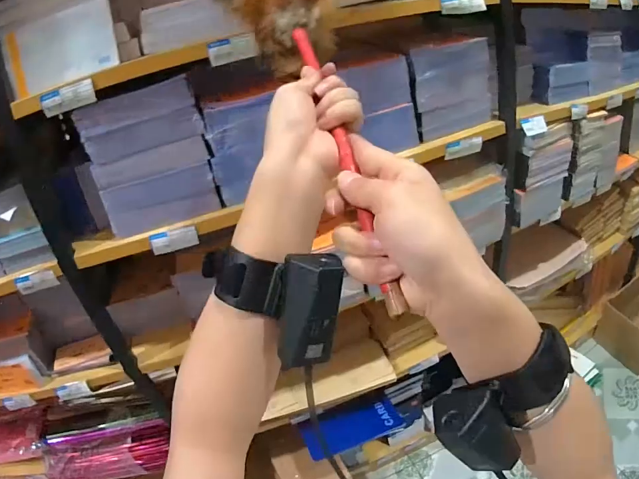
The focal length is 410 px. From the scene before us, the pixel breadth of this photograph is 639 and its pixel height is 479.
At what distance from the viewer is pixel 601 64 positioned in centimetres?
85.3

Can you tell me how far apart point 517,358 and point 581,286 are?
1818mm

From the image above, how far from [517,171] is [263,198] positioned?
2.503 feet

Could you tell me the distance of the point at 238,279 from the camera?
0.845 ft

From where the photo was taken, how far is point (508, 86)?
2.422 feet

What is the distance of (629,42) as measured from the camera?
2.752ft

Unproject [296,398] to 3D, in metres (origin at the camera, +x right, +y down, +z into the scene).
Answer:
(-0.062, 0.420, 1.026)

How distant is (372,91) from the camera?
0.94 meters

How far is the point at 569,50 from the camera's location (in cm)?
81.5

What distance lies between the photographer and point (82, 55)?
1.665 feet

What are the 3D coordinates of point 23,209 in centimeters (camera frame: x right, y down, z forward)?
(-49.5, -3.4, 55.6)

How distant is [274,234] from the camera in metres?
0.26

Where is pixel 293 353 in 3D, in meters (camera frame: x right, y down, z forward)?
(-0.016, 0.069, 0.243)

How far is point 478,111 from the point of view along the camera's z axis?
0.78m
